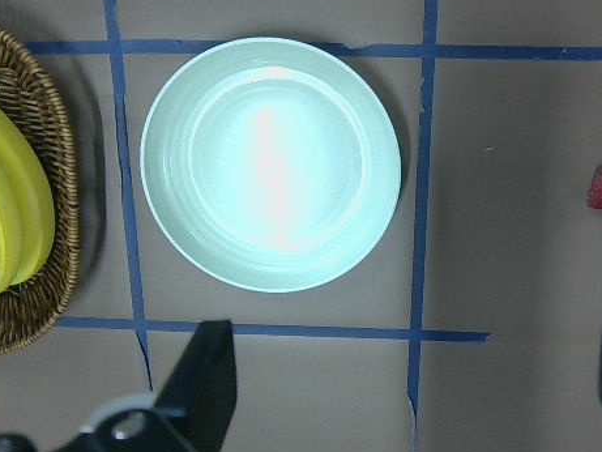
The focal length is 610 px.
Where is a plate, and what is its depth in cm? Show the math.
Pixel: (270, 152)
Edge pixels: (141, 165), (400, 165)
Size in pixels = 400 - 141 = 259 px
Real size ≈ 19.7 cm
Distance = focal length * real size / size in pixels = 610 * 19.7 / 259 = 46.4 cm
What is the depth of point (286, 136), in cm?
47.0
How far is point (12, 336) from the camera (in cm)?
49.7
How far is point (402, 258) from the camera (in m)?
0.500
